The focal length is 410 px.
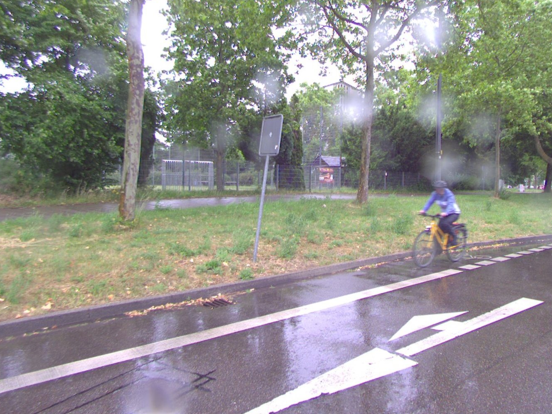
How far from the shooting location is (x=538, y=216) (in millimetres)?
15263

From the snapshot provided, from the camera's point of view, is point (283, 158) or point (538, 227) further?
point (283, 158)

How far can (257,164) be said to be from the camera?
2314 centimetres

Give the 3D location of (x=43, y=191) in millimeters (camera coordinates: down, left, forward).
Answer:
(-497, 7632, 14051)

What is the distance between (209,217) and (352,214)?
4557 millimetres

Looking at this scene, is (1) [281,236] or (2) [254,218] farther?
(2) [254,218]

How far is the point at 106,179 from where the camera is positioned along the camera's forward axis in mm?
63564

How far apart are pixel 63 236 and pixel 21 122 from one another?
8.59 m

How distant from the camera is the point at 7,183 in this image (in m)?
13.1

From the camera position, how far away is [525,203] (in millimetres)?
20785

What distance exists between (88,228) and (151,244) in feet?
4.54

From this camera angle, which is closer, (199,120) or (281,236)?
(281,236)

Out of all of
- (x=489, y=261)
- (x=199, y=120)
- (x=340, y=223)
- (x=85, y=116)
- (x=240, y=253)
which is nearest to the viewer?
(x=240, y=253)

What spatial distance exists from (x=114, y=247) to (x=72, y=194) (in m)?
9.59

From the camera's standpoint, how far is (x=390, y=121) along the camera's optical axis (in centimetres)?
2945

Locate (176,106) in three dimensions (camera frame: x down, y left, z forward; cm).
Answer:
(-453, 459, 1933)

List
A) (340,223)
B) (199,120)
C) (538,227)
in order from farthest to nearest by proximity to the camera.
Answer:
1. (199,120)
2. (538,227)
3. (340,223)

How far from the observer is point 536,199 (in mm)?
23073

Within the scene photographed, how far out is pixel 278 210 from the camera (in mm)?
11883

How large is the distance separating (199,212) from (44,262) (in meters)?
5.02

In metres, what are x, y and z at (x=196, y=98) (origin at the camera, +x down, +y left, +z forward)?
(-4.88, 3.67, 19.20)

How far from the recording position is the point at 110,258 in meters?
6.46

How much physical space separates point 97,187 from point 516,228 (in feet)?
48.8
